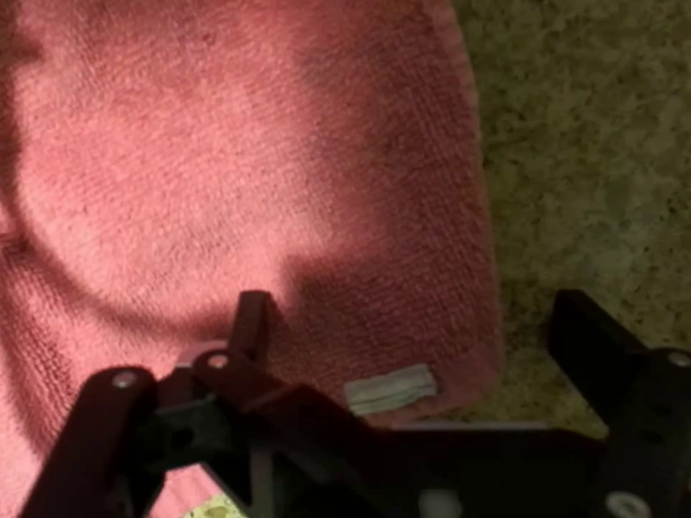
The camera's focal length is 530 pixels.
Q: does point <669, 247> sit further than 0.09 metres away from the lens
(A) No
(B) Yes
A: B
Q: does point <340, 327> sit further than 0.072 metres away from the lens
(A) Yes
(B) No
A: A
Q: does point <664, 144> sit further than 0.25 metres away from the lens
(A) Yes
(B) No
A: B
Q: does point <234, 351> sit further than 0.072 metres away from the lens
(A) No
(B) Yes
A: B
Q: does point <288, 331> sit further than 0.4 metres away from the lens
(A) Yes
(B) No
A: B
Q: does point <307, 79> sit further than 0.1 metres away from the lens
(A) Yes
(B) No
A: A
